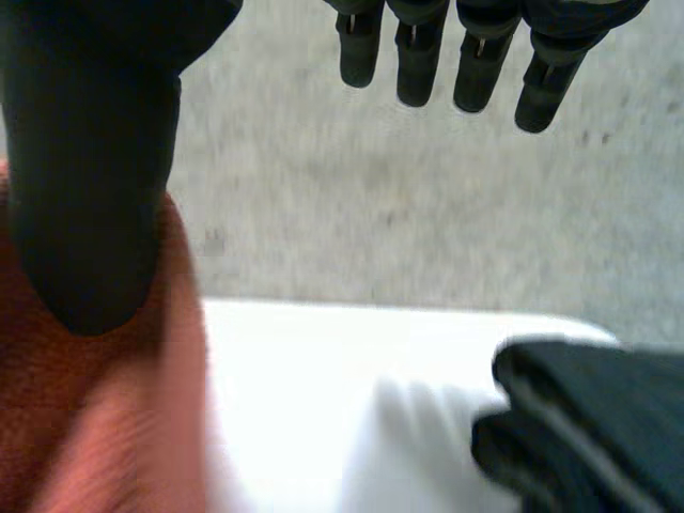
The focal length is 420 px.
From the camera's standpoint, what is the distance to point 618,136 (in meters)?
0.46

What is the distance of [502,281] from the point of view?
49.7cm

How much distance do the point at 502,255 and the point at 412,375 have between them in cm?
19.4

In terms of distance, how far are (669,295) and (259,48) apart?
547 mm

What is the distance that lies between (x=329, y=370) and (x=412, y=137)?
0.26 meters

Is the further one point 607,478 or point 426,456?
point 426,456

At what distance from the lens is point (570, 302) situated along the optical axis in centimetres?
50.1

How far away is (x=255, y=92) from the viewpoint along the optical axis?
44.8cm

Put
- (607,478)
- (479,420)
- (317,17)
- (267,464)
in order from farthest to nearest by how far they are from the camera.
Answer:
(317,17) > (267,464) > (479,420) > (607,478)

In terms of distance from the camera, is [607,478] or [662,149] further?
[662,149]

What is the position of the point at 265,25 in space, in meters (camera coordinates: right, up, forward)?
(-0.075, 0.234, 0.429)

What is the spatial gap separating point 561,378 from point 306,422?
0.651ft

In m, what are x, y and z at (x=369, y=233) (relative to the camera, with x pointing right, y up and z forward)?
(0.036, 0.022, 0.485)

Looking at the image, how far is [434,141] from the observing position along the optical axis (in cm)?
45.8

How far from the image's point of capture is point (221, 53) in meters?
0.44

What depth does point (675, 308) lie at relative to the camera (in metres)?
0.50

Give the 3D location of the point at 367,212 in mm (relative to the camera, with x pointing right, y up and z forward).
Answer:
(33, 46, 479)

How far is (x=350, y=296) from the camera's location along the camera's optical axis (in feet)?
1.65

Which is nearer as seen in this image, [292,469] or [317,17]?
[292,469]

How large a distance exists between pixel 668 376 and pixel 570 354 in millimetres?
46

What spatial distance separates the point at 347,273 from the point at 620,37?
15.02 inches

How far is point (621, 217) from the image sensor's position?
0.48m

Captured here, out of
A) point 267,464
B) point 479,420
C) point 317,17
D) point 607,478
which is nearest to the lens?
point 607,478
